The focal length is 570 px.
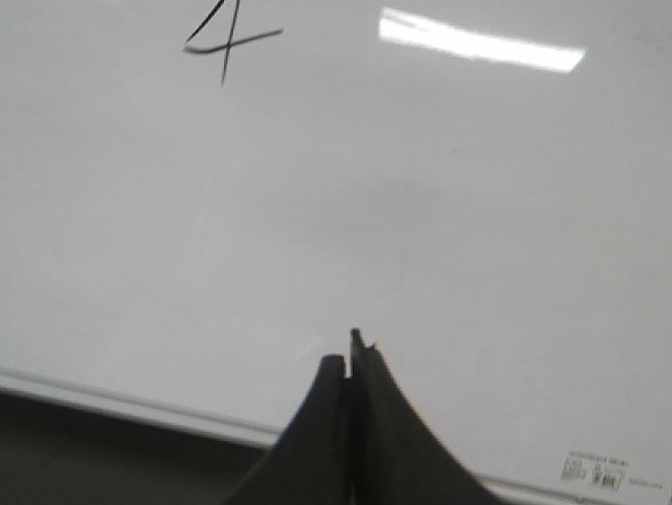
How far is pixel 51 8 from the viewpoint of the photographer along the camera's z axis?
397mm

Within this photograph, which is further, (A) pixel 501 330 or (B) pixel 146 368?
(B) pixel 146 368

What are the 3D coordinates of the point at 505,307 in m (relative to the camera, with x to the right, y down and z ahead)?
(0.126, 0.040, 0.424)

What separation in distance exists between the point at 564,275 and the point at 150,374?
33.6cm

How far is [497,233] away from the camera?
1.336 feet

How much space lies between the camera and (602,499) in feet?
1.529

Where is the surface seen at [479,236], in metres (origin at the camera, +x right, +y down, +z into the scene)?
(0.103, -0.012, 0.410)

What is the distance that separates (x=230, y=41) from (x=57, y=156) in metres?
0.159

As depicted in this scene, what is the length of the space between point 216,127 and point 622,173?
28.1 centimetres

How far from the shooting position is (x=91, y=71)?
408 mm

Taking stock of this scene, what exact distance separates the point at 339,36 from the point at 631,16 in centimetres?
18.1

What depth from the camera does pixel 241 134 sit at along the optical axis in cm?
40.8

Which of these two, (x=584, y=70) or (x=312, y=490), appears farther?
(x=584, y=70)

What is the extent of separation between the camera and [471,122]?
0.384 metres

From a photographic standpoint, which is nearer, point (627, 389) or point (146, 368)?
point (627, 389)

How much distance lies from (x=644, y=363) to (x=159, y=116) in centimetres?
39.7

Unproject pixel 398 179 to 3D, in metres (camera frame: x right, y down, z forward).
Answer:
(0.045, -0.052, 0.404)

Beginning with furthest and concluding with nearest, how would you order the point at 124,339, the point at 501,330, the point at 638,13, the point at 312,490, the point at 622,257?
the point at 124,339, the point at 501,330, the point at 622,257, the point at 638,13, the point at 312,490

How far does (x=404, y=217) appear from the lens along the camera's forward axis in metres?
0.413

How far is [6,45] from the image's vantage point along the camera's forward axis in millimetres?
410

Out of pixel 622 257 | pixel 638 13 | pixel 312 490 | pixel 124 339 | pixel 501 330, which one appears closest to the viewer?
pixel 312 490

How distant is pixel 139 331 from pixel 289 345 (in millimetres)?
123

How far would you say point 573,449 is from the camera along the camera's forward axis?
453 mm
